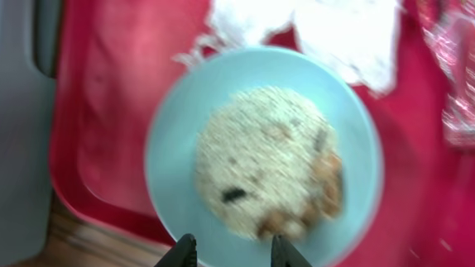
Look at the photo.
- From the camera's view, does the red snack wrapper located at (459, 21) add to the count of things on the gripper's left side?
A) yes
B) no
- B)
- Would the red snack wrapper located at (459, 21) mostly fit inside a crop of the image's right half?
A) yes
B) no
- A)
